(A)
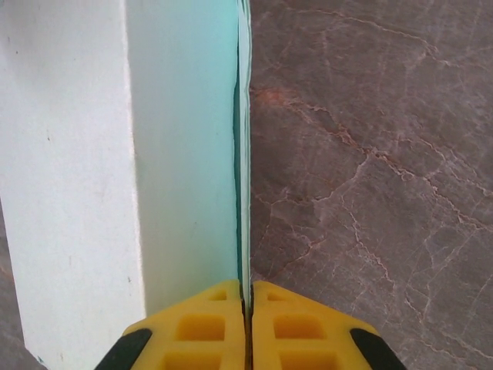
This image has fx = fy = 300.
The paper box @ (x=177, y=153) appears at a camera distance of 8.0 cm.
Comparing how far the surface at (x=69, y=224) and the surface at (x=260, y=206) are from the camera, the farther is the surface at (x=260, y=206).
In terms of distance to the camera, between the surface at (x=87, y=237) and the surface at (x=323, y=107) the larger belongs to the surface at (x=323, y=107).
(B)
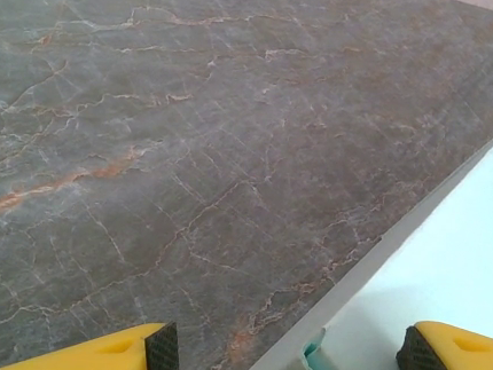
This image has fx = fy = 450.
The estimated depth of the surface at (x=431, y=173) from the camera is 31.4 cm.
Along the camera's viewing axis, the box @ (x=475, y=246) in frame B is 12.4 cm out.
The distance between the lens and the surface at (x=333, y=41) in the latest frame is 37.0 cm.
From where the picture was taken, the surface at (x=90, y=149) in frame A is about 8.0 cm away.
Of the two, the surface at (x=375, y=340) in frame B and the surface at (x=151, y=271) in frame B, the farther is the surface at (x=151, y=271) in frame B.
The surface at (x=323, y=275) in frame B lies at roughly 22.8 cm from the camera.
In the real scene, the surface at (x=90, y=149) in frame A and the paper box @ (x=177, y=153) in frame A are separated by 2.4 cm, point to point.
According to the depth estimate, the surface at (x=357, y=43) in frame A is 16.2 cm from the camera.
